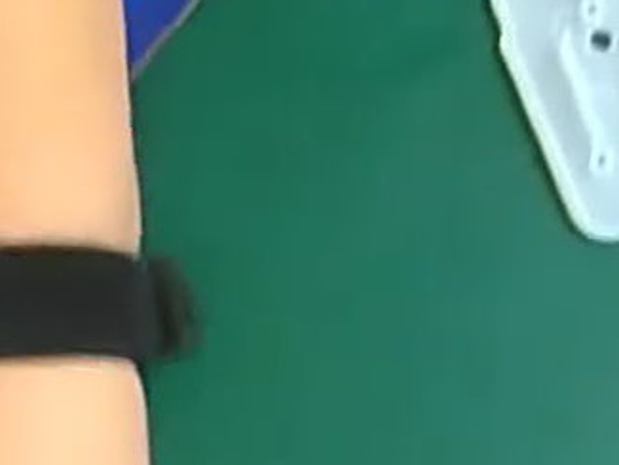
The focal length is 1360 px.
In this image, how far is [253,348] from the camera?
12.98 inches

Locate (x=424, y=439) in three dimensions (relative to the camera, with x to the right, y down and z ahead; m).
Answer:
(0.028, 0.051, 0.334)

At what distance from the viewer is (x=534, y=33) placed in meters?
0.312

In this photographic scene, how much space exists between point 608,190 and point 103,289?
0.119m

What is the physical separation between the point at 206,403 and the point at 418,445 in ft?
0.174

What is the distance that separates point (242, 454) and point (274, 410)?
0.013 meters

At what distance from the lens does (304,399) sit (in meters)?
0.332

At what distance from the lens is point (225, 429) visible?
0.334 metres

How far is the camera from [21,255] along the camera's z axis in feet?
0.782

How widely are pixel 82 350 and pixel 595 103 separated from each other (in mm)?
134

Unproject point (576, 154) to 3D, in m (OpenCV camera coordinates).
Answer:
(0.060, -0.018, 0.305)

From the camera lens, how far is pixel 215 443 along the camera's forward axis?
1.096 ft

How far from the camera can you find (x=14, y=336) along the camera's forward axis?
235 mm

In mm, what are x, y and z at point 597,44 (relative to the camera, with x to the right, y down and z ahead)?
(66, -43, 312)

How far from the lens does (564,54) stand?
31.1cm

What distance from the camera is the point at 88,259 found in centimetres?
24.7

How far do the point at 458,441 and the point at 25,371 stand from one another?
13.4 centimetres

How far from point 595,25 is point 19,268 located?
14.9cm
